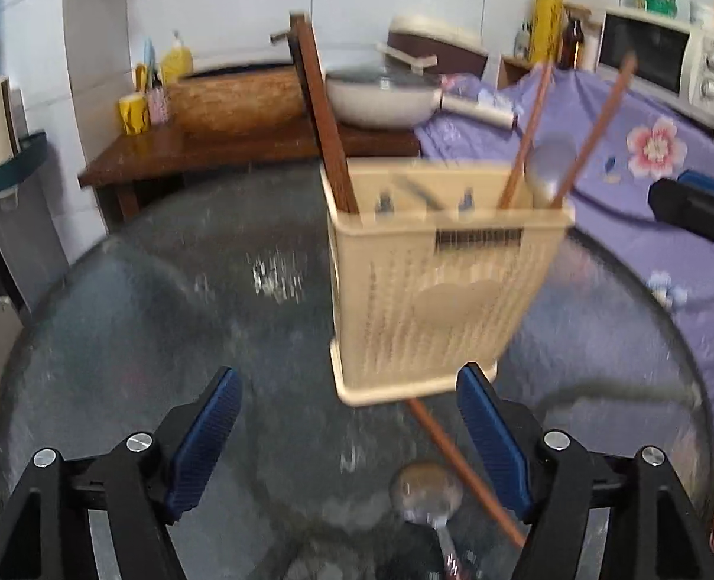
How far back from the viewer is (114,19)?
2.092ft

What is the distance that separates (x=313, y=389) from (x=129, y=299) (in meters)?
0.228

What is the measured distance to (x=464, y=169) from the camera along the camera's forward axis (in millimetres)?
227

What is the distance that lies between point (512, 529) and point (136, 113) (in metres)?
1.150

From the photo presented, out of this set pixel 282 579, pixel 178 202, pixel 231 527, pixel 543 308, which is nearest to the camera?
pixel 282 579

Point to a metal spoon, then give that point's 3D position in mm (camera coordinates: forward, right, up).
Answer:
(549, 168), at (191, 118, 73)

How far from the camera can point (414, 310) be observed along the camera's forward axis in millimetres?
206

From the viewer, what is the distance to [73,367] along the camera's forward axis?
261 millimetres

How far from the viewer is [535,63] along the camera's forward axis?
934mm

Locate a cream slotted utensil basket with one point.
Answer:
[445,284]

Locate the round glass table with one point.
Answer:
[144,319]

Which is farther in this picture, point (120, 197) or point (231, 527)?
point (120, 197)

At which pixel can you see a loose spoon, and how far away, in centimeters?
(428, 491), 20.8 centimeters

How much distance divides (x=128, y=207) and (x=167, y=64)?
47.7 cm

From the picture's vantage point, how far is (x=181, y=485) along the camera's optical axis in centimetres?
6.5

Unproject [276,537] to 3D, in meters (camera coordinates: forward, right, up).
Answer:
(0.186, -0.049, -0.156)

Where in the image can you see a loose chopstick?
[463,467]

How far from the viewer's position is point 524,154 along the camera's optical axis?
0.730ft

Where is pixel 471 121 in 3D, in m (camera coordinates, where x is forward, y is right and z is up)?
(0.742, 0.267, 0.385)

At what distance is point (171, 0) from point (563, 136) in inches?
47.22

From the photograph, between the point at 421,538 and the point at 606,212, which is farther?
the point at 606,212

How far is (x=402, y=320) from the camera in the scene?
21.2 centimetres
